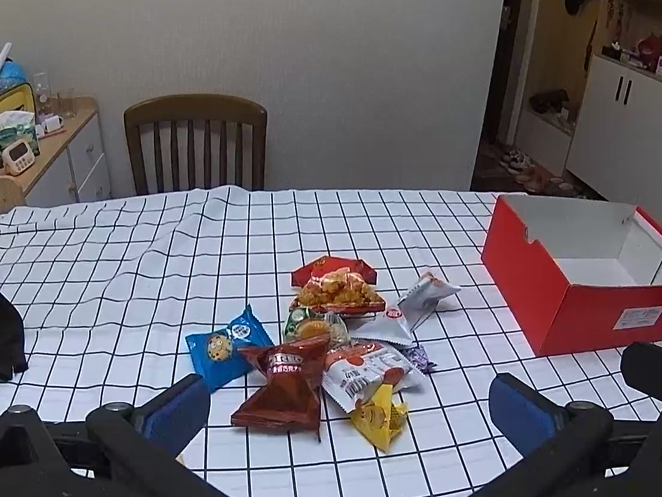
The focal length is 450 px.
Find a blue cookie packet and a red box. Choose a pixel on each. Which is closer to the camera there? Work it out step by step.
Blue cookie packet: at (216, 359), depth ≈ 42.1 cm
Red box: at (602, 273), depth ≈ 64.6 cm
Compare the depths: 42.1 < 64.6
Closer: blue cookie packet
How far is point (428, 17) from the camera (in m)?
1.237
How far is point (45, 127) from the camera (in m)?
0.928
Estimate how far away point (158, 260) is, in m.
0.582
